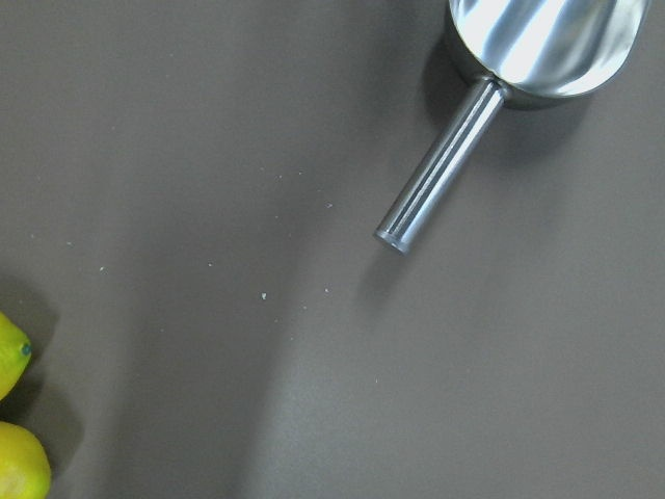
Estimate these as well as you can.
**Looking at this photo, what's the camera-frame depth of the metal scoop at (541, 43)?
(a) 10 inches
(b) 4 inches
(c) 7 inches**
(a)

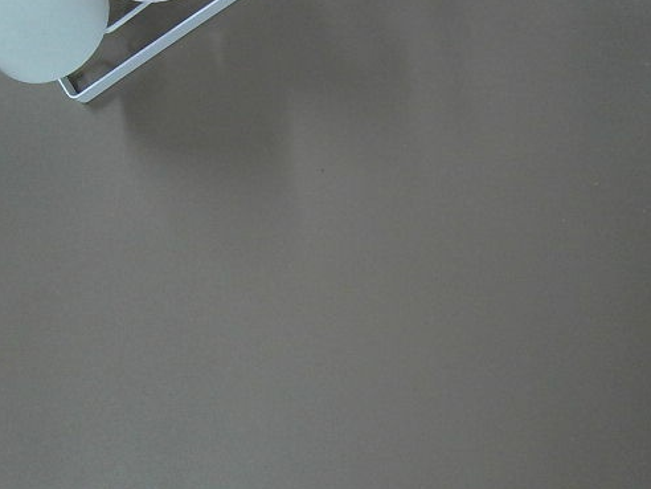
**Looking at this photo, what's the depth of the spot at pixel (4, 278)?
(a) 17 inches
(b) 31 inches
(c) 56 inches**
(a)

